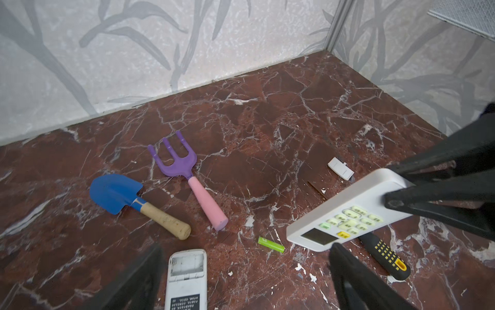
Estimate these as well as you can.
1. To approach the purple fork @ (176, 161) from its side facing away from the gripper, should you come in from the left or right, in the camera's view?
left
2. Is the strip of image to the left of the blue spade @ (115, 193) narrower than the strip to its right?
yes
